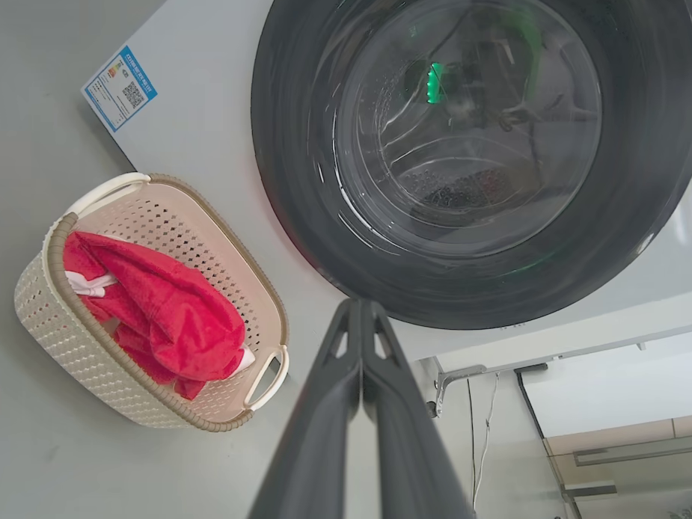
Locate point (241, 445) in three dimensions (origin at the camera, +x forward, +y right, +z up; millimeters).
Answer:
(566, -162, -290)

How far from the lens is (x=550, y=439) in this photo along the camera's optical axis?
3339 mm

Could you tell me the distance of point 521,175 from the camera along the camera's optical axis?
435mm

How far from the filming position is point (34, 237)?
1.417 feet

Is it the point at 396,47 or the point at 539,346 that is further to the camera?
the point at 539,346

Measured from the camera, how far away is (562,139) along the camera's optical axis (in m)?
0.400

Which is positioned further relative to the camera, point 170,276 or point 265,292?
point 265,292

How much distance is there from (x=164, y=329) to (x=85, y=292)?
8.8cm

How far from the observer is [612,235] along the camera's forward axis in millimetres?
385

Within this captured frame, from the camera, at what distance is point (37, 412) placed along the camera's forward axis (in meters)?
0.372

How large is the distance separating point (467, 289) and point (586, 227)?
15.1 centimetres

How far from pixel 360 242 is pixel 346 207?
1.89 inches

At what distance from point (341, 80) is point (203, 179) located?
0.761ft

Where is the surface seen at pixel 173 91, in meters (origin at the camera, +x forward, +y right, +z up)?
(0.479, -0.216, 0.212)

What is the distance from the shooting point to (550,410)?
317.3cm

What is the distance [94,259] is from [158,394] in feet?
0.561

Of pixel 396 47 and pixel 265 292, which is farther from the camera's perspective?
pixel 265 292

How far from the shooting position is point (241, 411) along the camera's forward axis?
0.424 meters

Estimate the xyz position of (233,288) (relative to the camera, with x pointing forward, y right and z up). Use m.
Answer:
(0.537, -0.160, -0.042)

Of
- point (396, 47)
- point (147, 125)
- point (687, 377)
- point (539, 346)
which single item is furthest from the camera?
point (687, 377)

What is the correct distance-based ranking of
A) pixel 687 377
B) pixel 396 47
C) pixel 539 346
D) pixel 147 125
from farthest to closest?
pixel 687 377 > pixel 539 346 > pixel 147 125 > pixel 396 47

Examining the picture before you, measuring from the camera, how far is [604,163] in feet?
1.234

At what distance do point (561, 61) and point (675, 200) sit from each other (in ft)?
0.608
